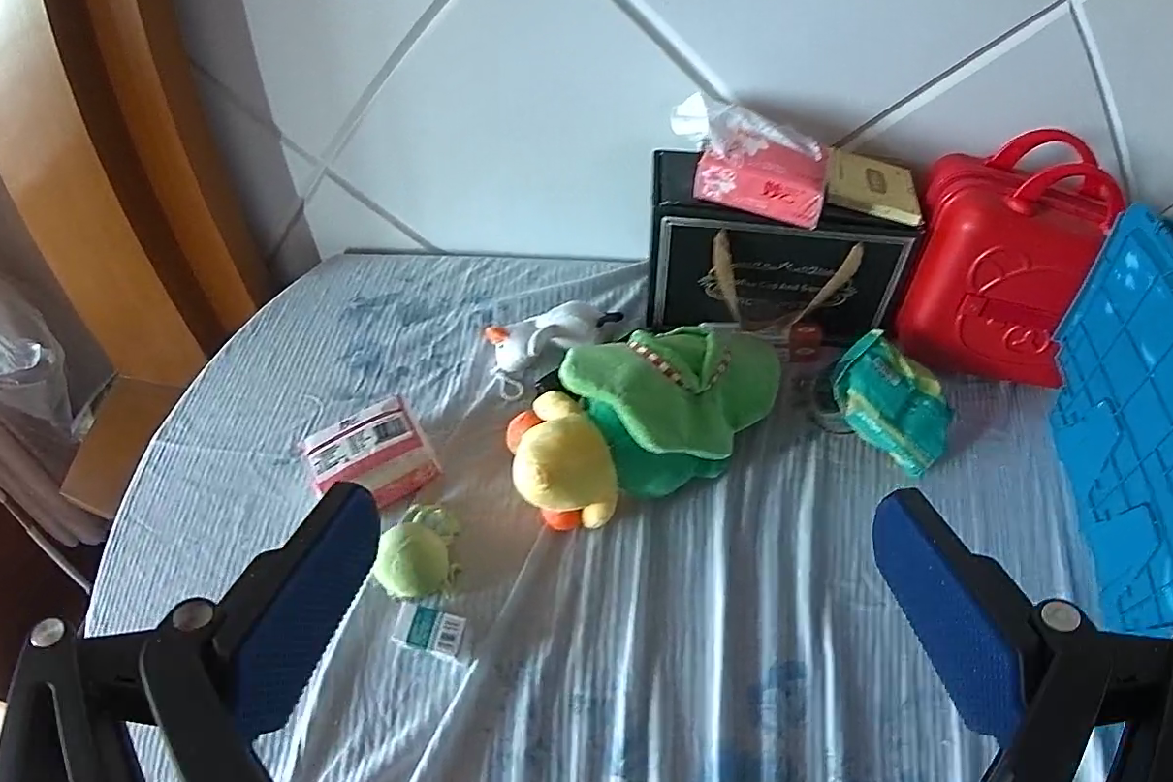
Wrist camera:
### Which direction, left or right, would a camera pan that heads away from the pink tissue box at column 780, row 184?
left

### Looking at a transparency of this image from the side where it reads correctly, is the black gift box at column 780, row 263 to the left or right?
right

